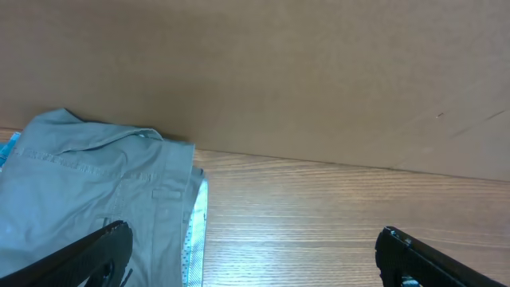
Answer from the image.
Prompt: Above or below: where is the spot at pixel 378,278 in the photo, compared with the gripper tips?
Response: below

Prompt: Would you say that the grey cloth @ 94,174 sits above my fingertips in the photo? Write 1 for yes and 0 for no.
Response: 1

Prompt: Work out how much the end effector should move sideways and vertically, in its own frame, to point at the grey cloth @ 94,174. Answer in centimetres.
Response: left: 22.7 cm and down: 12.4 cm

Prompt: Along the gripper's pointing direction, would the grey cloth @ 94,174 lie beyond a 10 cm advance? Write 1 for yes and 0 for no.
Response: 1

